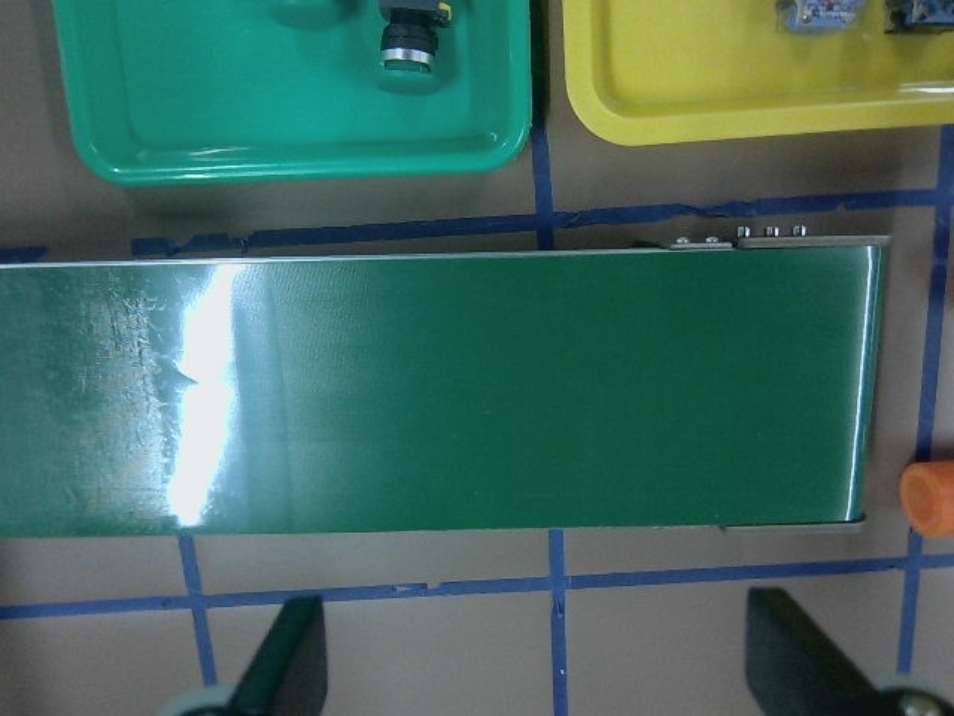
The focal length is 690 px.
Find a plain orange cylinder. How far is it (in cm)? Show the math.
Position in the image: (926, 481)
Edges: (927, 463), (927, 536)
Size in the image = 536 - 463 = 73 px
True size ≈ 4.5 cm
Depth = focal length · true size / size in the image = 690 · 4.5 / 73 = 42.5 cm
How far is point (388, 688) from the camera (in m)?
0.487
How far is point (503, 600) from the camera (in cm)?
47.0
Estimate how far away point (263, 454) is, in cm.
37.3
